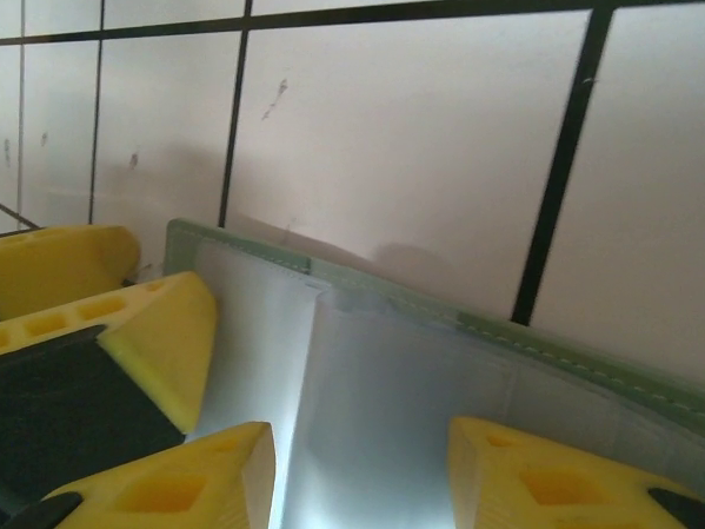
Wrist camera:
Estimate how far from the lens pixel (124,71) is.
around 0.188m
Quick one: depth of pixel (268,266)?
around 0.135m
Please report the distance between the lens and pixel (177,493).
around 0.071m
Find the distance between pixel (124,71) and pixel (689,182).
around 0.197m
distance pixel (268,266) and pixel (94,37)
around 0.150m
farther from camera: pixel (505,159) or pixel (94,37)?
pixel (94,37)
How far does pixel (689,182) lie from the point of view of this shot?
around 0.075m
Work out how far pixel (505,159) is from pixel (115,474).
around 0.088m
